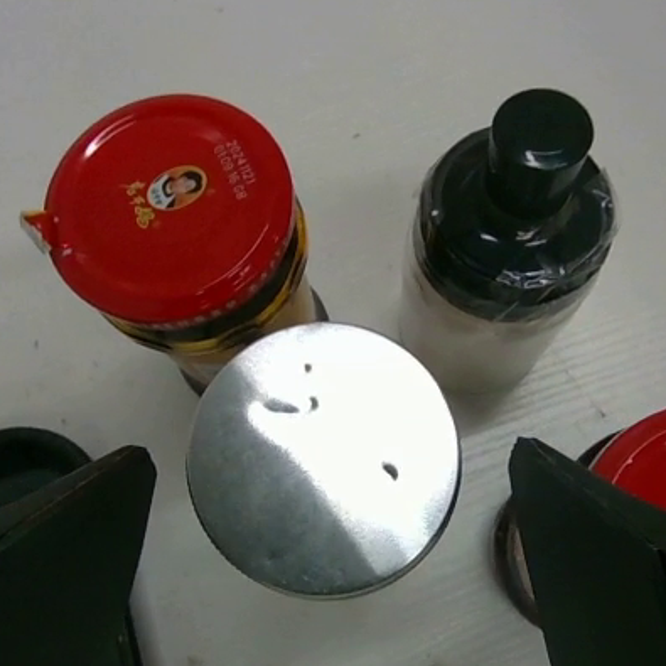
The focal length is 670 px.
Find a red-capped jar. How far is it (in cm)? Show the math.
Location: (171, 221)
Endpoints: (96, 308), (286, 161)
Apparent size = sqrt((286 - 96)^2 + (308 - 161)^2) = 240 px
Real size: about 6.1 cm
Distance = focal length * real size / apparent size = 670 * 6.1 / 240 = 17.0 cm
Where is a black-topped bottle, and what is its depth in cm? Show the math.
Location: (515, 226)
Endpoints: (425, 180), (583, 299)
Apparent size = sqrt((583 - 425)^2 + (299 - 180)^2) = 198 px
Real size: about 5.8 cm
Distance = focal length * real size / apparent size = 670 * 5.8 / 198 = 19.6 cm
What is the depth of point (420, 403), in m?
0.14
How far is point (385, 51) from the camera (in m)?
0.34
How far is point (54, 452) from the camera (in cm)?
27.2
